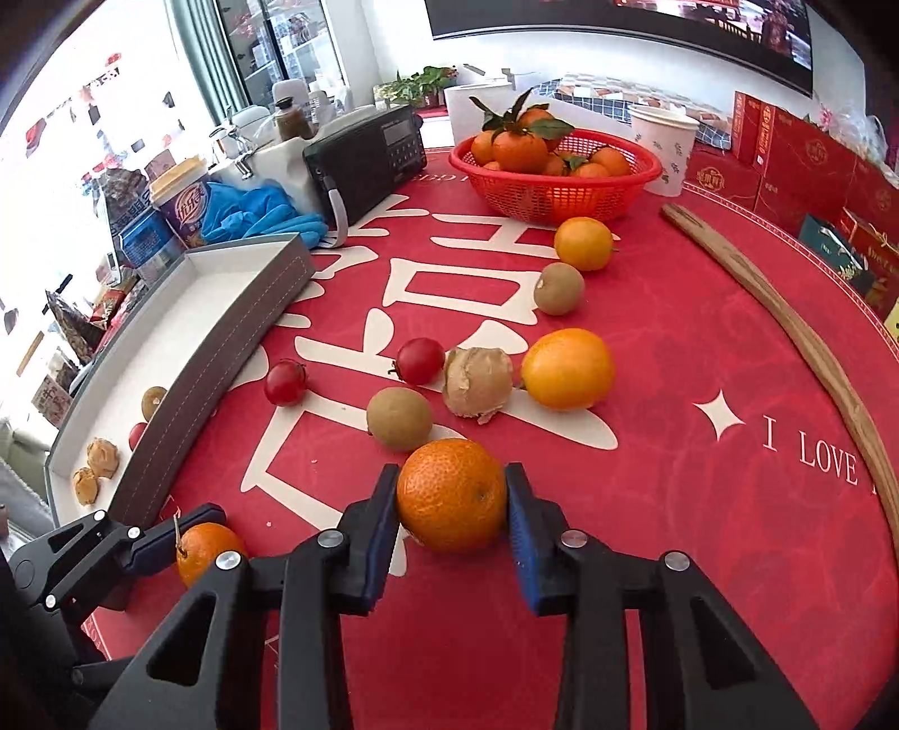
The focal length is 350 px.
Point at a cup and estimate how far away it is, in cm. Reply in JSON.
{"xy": [663, 146], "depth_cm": 21.2}
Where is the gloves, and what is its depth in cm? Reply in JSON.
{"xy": [259, 211], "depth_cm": 27.4}
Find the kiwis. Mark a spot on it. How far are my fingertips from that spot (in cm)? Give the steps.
Where the fingertips would meet: pixel (455, 479), depth: about 12.9 cm
Kiwis: pixel (399, 419), depth: about 13.0 cm
Forward = object depth - fingertip depth = 13.0 - 12.9 = 0.1 cm
Right of the fingertips: about -2.1 cm
Down from the fingertips: about -2.3 cm
Distance = sqrt(forward^2 + right^2 + down^2) = sqrt(0.1^2 + (-2.1)^2 + (-2.3)^2) = 3.1 cm
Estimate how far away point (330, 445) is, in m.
0.152
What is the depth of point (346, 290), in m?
0.224
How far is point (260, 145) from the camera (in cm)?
23.6
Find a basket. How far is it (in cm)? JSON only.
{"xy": [562, 186], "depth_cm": 17.9}
